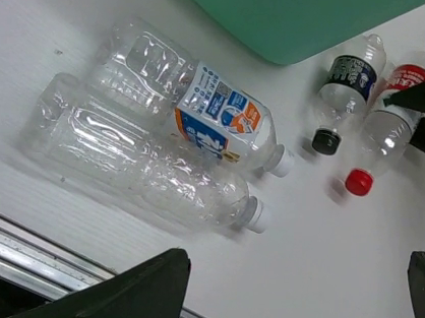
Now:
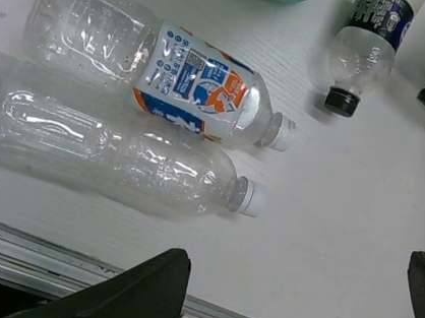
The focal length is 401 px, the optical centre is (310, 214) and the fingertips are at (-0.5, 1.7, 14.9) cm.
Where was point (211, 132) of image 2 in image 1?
[232, 150]
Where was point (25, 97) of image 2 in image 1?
[91, 104]
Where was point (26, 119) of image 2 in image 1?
[89, 123]
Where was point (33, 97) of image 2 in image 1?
[97, 105]
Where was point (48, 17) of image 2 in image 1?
[115, 48]
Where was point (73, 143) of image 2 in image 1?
[123, 147]
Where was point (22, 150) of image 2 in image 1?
[78, 152]
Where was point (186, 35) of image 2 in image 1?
[216, 72]
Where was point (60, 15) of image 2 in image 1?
[125, 46]
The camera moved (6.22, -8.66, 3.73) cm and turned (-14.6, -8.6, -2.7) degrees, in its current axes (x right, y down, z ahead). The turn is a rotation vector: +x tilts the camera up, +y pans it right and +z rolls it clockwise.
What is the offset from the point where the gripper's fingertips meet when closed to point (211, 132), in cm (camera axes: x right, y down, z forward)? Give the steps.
In image 1: (232, 150)
Lens distortion: small
With the camera's turn undone = (232, 150) rotated by (14.6, 8.6, 2.7) degrees = (296, 38)
Parallax in y = 38 - 132 = -94 px
Pixels from centre = 38 - 214 = -176 px
Depth = (focal length * move down - pixels from centre * move ahead) / parallax = (401 * (-8.66) - (-176) * 3.73) / (-94) = (-3472.66 - (-656.48)) / (-94) = -2816.18 / (-94) = 30.0 cm
Right of the camera = (x - centre x) * depth / focal length = (211 - 310) * 30.0 / 401 = -7.4 cm
Down from the camera = (y - centre y) * depth / focal length = (132 - 214) * 30.0 / 401 = -6.1 cm
Offset = (right, down, depth) - fingertips = (-7.4, -6.1, 30.0) - (-0.5, 1.7, 14.9) = (-6.9, -7.8, 15.1) cm
Would the fingertips close on that exact spot? no
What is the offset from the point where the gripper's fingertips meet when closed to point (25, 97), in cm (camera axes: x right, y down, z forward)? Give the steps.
In image 1: (91, 104)
Lens distortion: small
With the camera's turn undone = (91, 104) rotated by (14.6, 8.6, 2.7) degrees = (153, -14)
Parallax in x = 153 - 25 = 128 px
Pixels from centre = 153 - 310 = -157 px
Depth = (focal length * move right - pixels from centre * move ahead) / parallax = (401 * 6.22 - (-157) * 3.73) / 128 = (2494.22 - (-585.61)) / 128 = 3079.83 / 128 = 24.1 cm
Right of the camera: about -17.4 cm
Down from the camera: about -7.2 cm
Offset = (right, down, depth) - fingertips = (-17.4, -7.2, 24.1) - (-0.5, 1.7, 14.9) = (-16.9, -8.9, 9.2) cm
Would the fingertips close on that exact spot? no
